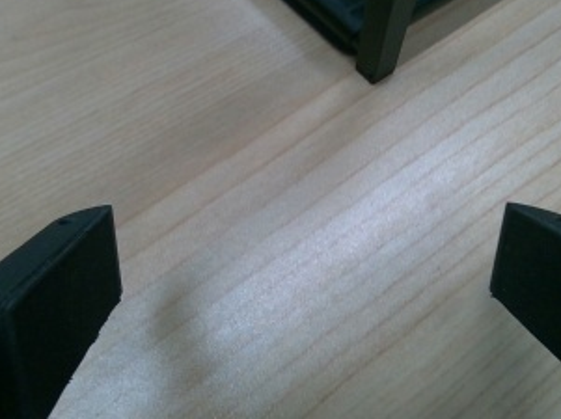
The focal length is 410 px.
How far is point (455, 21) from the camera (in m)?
0.18
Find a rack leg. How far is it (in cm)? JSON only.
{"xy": [384, 23], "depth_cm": 14.7}
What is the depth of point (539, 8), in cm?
18.2
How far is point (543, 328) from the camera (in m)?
0.09
